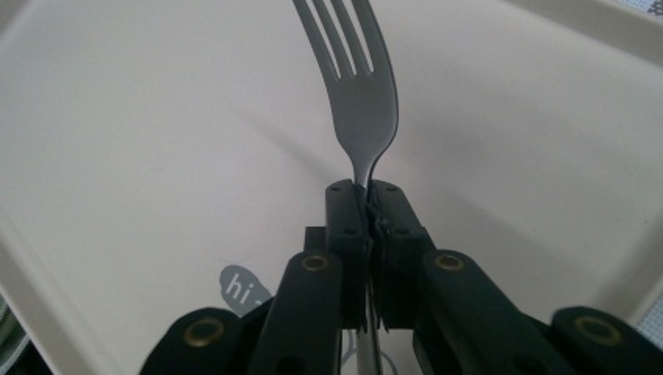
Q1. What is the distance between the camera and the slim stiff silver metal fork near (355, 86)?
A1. approx. 9.0 cm

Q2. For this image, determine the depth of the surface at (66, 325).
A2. approx. 17.6 cm

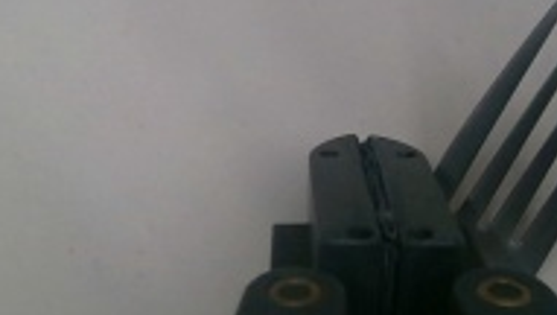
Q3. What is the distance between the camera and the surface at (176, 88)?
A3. approx. 11.9 cm

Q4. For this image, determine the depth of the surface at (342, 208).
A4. approx. 8.0 cm

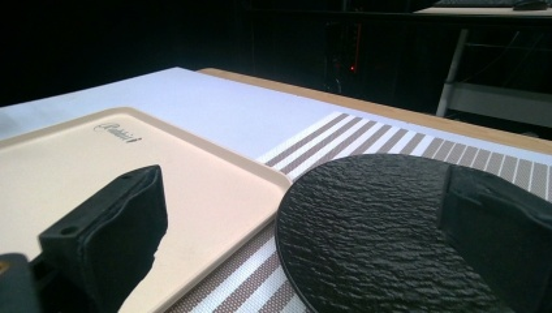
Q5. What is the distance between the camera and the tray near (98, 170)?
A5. approx. 32.2 cm

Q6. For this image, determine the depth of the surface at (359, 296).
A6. approx. 17.1 cm

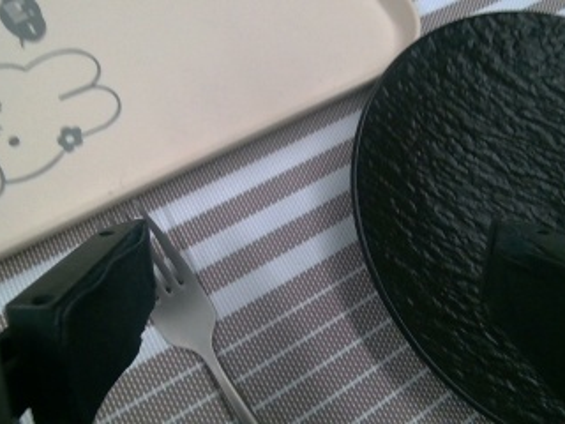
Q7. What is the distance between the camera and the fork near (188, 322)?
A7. approx. 15.8 cm

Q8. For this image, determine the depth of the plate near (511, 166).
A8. approx. 18.8 cm

